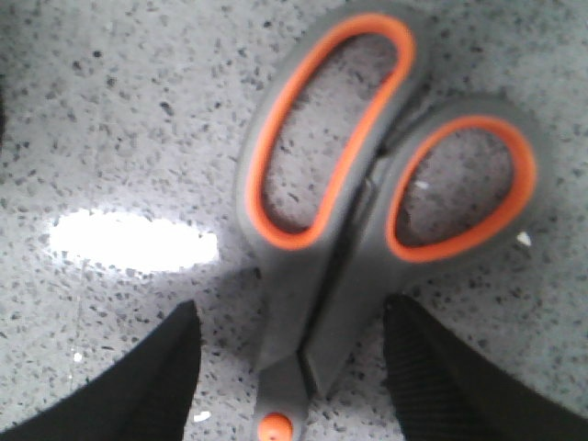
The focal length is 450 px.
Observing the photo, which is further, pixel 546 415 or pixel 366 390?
pixel 366 390

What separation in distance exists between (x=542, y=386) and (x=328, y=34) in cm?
11.6

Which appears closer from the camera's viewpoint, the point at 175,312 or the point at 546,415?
the point at 546,415

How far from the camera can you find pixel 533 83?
124mm

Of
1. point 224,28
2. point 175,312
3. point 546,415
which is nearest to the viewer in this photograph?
point 546,415

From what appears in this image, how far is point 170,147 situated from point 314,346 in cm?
7.0

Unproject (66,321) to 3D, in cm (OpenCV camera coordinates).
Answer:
(-7.0, 3.3, 13.8)

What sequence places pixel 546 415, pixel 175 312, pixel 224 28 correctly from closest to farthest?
pixel 546 415, pixel 175 312, pixel 224 28

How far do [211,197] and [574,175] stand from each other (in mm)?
102

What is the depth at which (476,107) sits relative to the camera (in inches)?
4.52

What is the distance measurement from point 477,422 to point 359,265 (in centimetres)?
5.9

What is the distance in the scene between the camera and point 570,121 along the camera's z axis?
124 millimetres

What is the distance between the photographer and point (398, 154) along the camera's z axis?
0.12 metres

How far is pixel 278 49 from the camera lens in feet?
0.41

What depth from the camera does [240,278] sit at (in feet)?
0.44

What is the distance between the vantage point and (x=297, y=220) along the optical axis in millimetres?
131

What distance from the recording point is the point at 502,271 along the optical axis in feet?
0.42

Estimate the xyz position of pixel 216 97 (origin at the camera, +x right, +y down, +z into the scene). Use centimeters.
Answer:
(-2.3, -3.2, 12.9)

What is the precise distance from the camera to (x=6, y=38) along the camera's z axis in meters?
0.13

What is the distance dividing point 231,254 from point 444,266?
60 millimetres

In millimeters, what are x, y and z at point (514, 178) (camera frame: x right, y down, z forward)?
(58, -9, 122)

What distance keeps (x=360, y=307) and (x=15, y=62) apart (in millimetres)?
121

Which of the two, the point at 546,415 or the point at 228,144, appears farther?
the point at 228,144
